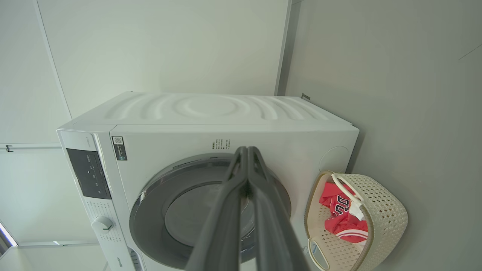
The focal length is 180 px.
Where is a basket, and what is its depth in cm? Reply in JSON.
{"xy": [384, 211], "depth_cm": 40.2}
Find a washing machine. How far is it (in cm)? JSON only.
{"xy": [149, 146], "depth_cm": 44.9}
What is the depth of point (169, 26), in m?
0.851
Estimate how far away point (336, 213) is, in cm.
54.8
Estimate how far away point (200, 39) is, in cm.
90.0
